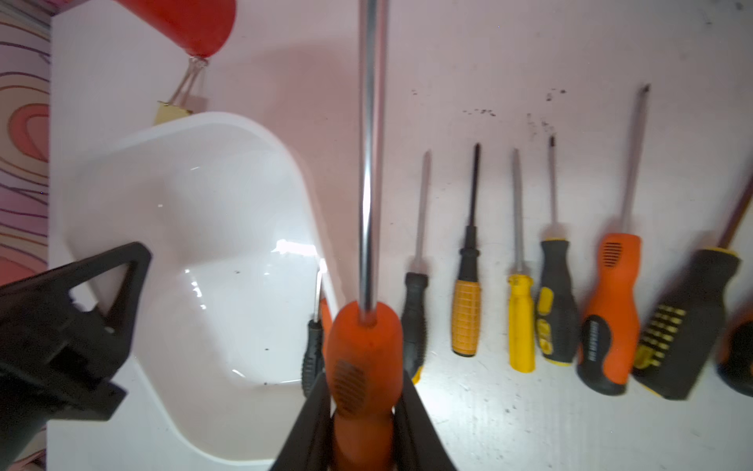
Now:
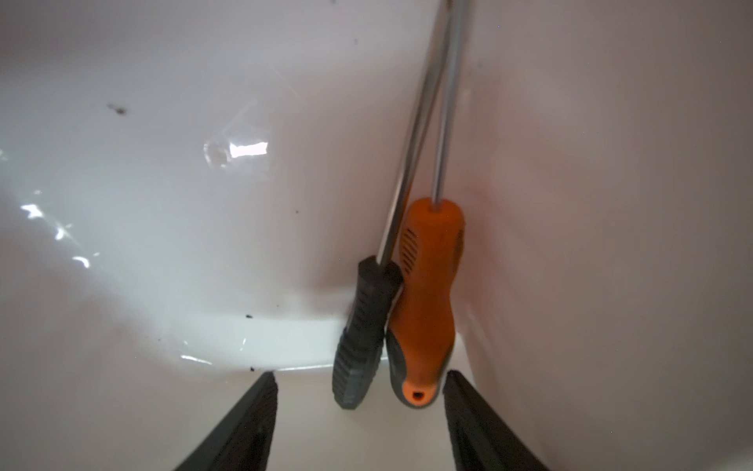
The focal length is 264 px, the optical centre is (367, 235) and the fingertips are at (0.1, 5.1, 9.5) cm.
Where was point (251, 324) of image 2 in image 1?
[267, 354]
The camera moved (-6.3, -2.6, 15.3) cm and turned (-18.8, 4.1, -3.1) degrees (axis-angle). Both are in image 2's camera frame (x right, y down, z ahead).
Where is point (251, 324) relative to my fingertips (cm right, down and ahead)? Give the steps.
Match in image 1: (267, 354)
Lens distortion: small, but non-square pixels can throw off triangulation
Estimated depth ~ 12.4 cm
Right of the camera ~ -5.5 cm
Down from the camera ~ 3.9 cm
Offset = (right, down, depth) - fingertips = (-5.5, 3.9, 12.4) - (0.1, 5.1, 9.5) = (-5.6, -1.2, 2.9) cm
Between the fingers? no
